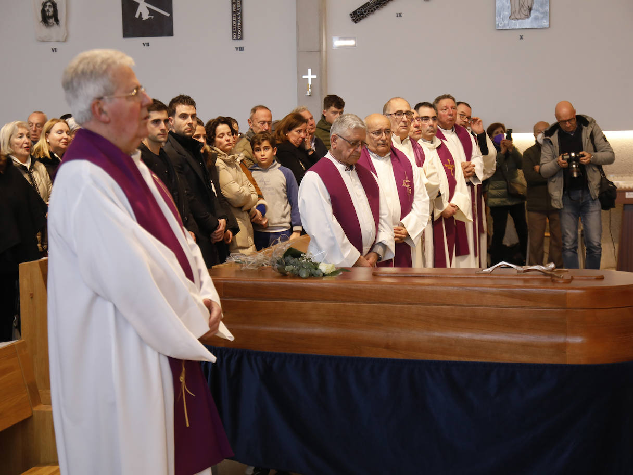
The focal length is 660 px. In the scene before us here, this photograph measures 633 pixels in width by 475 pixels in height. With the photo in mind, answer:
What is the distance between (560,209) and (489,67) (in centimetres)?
310

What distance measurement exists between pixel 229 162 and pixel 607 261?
269 inches

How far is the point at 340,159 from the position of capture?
13.4ft

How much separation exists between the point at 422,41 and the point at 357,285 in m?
7.55

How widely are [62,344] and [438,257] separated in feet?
13.9

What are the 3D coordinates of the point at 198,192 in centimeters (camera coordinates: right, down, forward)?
(-86, -33, 486)

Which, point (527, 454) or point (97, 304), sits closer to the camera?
point (97, 304)

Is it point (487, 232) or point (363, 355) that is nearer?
point (363, 355)

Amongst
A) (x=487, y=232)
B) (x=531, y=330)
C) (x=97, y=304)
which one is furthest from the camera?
(x=487, y=232)

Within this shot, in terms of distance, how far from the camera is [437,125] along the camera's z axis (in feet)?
21.7

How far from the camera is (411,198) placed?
17.2 ft

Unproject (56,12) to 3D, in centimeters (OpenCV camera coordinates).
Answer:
(-397, -344, 1015)

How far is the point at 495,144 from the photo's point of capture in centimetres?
882

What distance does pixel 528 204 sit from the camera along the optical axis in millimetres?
8485

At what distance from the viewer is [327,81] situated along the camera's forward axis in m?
9.87

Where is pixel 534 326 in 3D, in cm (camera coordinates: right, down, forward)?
(88, 36, 266)

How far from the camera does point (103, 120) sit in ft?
6.68

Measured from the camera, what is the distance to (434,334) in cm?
278

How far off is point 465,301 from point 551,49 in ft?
25.4

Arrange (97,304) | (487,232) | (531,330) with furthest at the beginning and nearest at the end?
(487,232) > (531,330) > (97,304)

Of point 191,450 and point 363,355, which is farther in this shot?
point 363,355

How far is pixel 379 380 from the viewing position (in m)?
2.86

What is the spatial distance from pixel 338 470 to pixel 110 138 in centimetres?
177
